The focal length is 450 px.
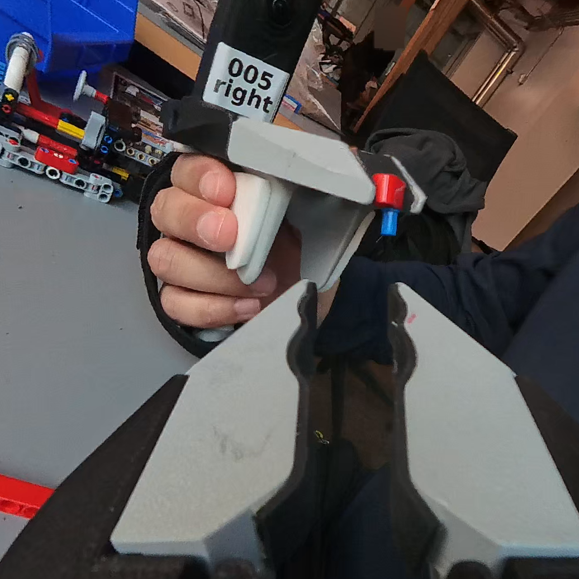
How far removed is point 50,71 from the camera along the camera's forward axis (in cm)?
42.7

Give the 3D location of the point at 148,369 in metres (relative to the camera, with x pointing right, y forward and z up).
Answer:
(-0.070, 0.244, -0.043)

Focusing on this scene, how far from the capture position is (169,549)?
0.207ft

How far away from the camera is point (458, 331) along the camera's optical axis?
102 mm

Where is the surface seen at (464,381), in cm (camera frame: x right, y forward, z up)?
(3.6, 8.6, -1.9)

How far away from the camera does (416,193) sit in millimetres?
138

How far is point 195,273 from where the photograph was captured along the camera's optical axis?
0.711 feet

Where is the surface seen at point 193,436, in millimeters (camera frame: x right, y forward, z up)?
(-16, 82, -27)

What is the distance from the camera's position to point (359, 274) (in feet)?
1.186

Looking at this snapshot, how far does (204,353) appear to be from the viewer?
0.245 meters

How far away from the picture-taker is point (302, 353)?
105 millimetres

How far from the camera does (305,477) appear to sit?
0.073 m
